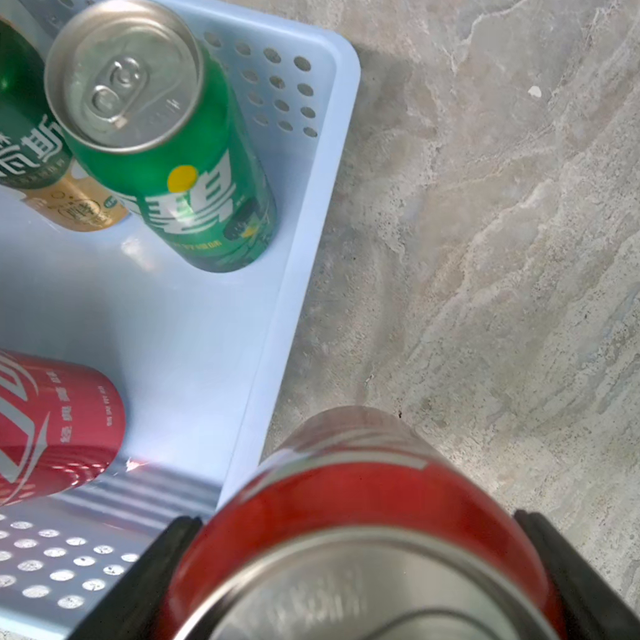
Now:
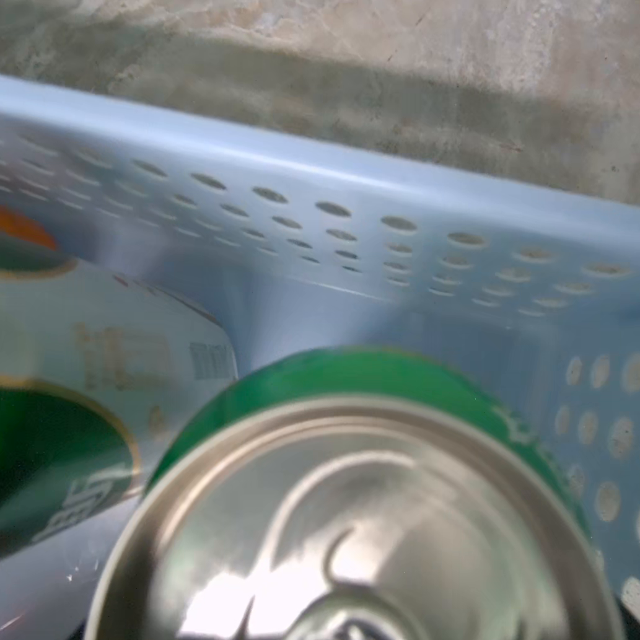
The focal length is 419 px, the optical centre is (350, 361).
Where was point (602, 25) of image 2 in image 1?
[370, 3]
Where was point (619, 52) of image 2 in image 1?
[379, 19]
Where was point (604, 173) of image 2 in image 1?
[368, 81]
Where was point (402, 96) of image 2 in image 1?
hidden
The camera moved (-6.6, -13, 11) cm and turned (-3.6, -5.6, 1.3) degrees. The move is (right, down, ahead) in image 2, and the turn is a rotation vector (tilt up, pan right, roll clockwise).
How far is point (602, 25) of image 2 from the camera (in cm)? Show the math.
Match in image 1: (370, 3)
Lens distortion: small, but non-square pixels can throw off triangulation
Depth by eye ≈ 17.2 cm
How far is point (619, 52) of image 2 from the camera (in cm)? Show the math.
Match in image 1: (379, 19)
Lens distortion: small, but non-square pixels can throw off triangulation
Depth by eye ≈ 17.0 cm
